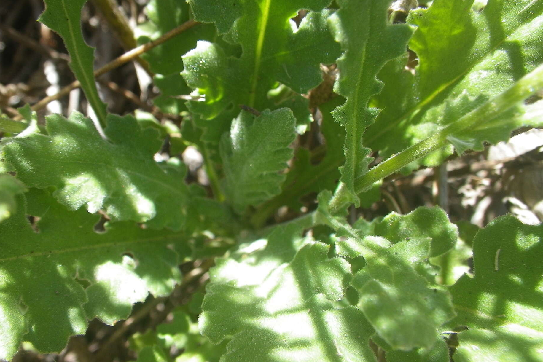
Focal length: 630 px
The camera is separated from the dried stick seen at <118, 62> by 8 inches.
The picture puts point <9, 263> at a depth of 6 inches.
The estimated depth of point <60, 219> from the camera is 7 inches.
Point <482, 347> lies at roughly 6 inches from the camera.
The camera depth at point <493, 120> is 5 inches.
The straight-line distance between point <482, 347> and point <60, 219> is 4 inches.
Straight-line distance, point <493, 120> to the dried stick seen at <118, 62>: 5 inches.
